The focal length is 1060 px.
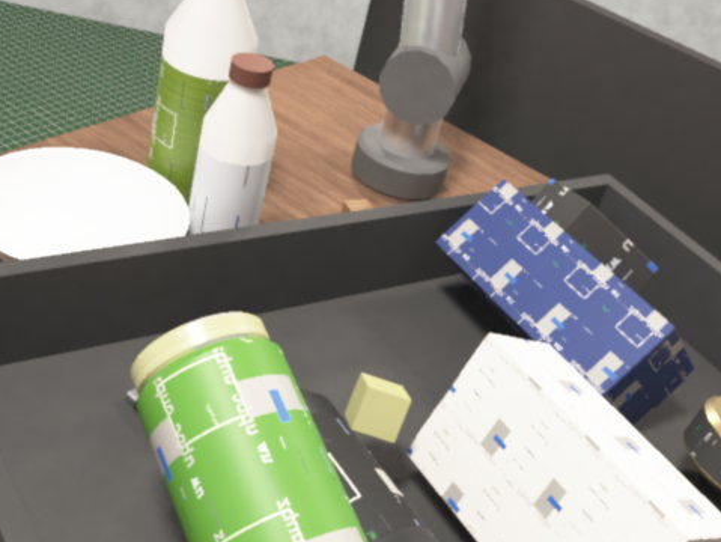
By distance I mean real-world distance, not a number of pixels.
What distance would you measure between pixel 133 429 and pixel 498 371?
0.229 meters

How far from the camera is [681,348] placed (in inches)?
28.57

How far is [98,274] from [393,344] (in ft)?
0.749

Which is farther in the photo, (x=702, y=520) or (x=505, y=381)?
(x=505, y=381)

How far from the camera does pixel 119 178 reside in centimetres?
84.0

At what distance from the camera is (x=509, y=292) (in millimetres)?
770

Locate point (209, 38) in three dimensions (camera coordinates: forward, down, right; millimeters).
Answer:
(775, -170, -110)

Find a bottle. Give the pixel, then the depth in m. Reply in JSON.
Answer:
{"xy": [235, 149], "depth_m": 0.751}

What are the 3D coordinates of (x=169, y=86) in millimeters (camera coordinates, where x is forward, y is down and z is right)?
(803, -139, -144)

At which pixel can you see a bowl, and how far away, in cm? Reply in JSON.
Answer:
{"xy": [68, 204], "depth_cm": 83.1}

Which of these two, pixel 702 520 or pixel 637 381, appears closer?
pixel 702 520

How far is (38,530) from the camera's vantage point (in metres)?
0.584

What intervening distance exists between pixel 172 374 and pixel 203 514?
69 mm

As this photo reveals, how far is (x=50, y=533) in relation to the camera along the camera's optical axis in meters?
0.584

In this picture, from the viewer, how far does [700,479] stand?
0.716 meters

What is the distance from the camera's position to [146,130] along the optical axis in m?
0.970

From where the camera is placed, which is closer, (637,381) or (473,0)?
(637,381)

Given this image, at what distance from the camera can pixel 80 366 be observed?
0.696 meters

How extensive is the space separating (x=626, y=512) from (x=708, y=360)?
1.148 ft
